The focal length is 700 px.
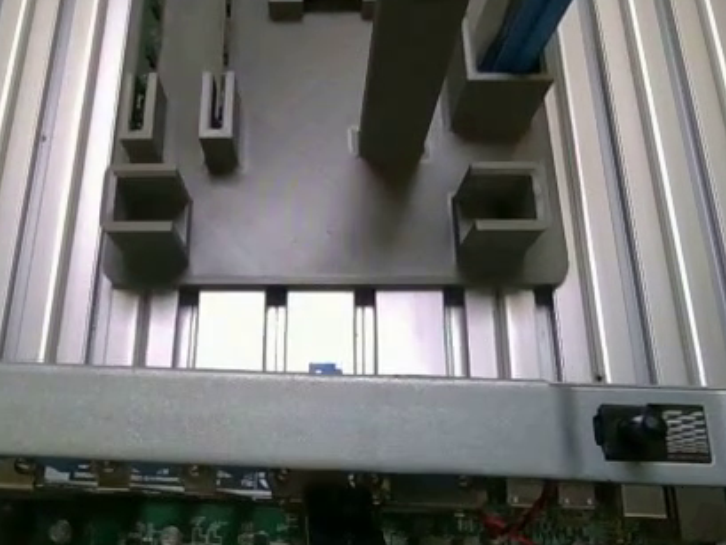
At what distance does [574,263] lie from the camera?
329 millimetres

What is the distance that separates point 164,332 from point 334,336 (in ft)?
0.244

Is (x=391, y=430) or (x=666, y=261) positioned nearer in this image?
(x=391, y=430)

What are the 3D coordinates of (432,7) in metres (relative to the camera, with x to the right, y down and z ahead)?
(0.022, -0.087, 0.228)

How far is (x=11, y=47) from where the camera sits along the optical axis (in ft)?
1.120

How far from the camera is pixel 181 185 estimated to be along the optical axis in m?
0.295

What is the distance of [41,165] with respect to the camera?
0.323 metres

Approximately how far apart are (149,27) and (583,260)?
0.238m

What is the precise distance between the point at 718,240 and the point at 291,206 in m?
0.196

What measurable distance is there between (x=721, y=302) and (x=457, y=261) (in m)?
0.117

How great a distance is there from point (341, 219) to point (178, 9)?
5.75 inches

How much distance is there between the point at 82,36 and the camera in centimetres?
34.7

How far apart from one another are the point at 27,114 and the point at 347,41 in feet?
0.546

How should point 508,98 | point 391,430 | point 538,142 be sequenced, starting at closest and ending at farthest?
point 391,430 < point 508,98 < point 538,142

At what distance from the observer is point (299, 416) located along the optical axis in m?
0.125

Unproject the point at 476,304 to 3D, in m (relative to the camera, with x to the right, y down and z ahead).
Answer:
(0.050, 0.014, 0.320)

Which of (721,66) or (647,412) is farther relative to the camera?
(721,66)

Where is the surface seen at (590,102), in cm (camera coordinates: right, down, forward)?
(11.3, -8.6, 36.1)

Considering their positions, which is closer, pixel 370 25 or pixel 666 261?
pixel 666 261

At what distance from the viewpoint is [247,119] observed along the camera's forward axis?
33.5 centimetres

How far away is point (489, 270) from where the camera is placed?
0.321 meters

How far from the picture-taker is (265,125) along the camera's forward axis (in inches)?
13.21

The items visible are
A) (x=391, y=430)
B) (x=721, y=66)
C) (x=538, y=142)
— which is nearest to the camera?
(x=391, y=430)
